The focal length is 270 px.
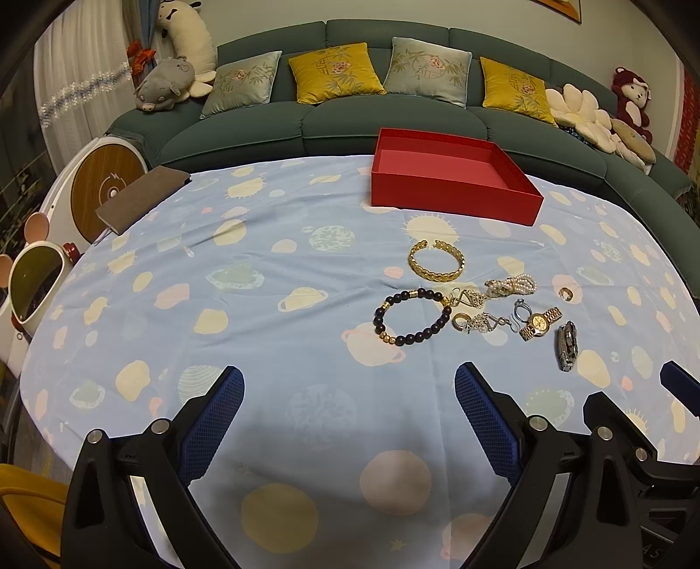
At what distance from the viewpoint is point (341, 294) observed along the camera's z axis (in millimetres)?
247

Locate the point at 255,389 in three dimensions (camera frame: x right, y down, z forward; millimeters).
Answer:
(-72, 72, 187)

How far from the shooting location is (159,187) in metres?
0.44

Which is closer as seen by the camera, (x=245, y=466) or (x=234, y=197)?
(x=245, y=466)

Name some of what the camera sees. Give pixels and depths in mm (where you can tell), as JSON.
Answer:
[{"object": "gold bangle", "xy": [436, 261]}, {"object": "brown notebook", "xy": [141, 197], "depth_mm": 412}, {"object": "dark bead bracelet", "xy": [411, 317]}, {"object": "empty red box", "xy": [450, 175]}, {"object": "blue planet-print cloth", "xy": [262, 307], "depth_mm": 240}]

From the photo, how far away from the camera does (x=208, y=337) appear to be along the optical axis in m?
0.22

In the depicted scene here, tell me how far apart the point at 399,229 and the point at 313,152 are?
0.80 meters

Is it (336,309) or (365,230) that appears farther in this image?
(365,230)

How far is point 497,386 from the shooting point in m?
0.18

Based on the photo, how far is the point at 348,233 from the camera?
308mm

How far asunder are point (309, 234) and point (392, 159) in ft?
0.86

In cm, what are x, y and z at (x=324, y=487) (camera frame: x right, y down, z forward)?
(-1.7, 12.3, 14.1)

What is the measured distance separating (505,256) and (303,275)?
0.23 meters

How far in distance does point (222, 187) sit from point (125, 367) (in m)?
0.35

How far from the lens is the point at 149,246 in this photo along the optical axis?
1.034ft

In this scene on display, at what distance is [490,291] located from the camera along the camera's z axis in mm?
238

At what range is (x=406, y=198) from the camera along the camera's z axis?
0.33 metres

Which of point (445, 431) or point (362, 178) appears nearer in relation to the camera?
point (445, 431)
